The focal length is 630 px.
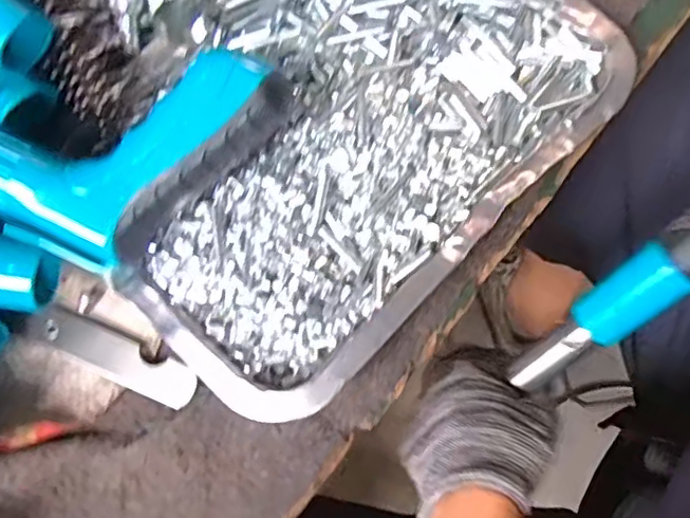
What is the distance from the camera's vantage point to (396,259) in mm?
291

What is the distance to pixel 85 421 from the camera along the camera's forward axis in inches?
11.73

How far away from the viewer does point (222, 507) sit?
28.5 cm

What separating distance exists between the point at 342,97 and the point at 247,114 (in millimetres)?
55

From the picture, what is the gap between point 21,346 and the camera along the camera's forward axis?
0.314 meters

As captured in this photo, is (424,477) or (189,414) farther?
(424,477)

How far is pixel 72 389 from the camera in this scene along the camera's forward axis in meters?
0.306

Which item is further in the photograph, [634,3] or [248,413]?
[634,3]

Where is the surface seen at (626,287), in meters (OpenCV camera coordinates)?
(0.146, 0.015, 0.320)

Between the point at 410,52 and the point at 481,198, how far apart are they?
7.7 centimetres

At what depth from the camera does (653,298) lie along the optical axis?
0.315 meters

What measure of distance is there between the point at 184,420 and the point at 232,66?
0.519 feet

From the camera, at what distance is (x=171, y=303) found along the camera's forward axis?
29.1 cm

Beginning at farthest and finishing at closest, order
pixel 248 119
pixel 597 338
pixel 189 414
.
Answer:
1. pixel 597 338
2. pixel 189 414
3. pixel 248 119

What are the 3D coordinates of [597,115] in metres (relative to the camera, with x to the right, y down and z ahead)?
(0.121, -0.068, 0.298)

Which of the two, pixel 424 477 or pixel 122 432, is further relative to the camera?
pixel 424 477

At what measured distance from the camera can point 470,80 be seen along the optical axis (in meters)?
0.303

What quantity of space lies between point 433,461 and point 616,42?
0.240m

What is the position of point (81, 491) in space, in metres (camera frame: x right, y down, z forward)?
(-0.121, 0.107, 0.295)

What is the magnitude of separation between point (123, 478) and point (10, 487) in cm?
4.9

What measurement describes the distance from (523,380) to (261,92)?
0.224 m

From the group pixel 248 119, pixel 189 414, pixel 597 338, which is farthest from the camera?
pixel 597 338

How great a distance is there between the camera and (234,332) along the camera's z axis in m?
0.285
